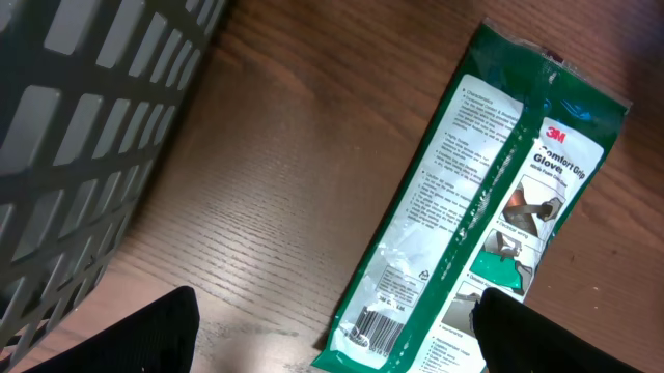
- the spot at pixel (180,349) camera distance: 8.6 cm.
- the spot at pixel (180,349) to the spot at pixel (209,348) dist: 22.3 cm.
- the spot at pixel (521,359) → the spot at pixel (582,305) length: 29.1 cm.
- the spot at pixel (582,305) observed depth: 29.6 cm.
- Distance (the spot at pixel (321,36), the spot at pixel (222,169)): 12.4 cm.
